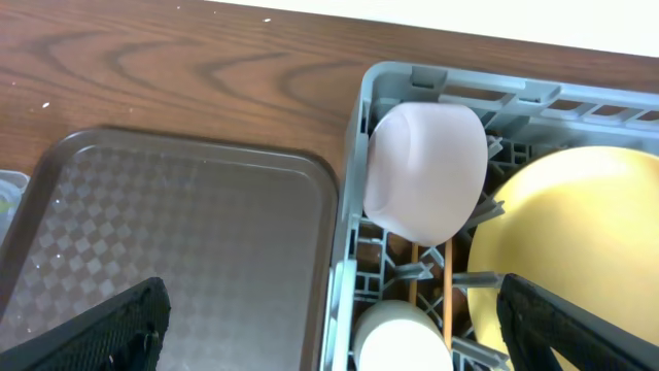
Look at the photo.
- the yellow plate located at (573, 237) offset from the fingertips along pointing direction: 12.7 cm
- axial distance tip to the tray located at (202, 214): 21.8 cm
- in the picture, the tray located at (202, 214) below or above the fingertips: above
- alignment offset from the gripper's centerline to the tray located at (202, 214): left: 12.6 cm; down: 9.5 cm
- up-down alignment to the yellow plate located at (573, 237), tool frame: down: 6.1 cm
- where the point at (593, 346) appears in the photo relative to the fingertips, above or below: below
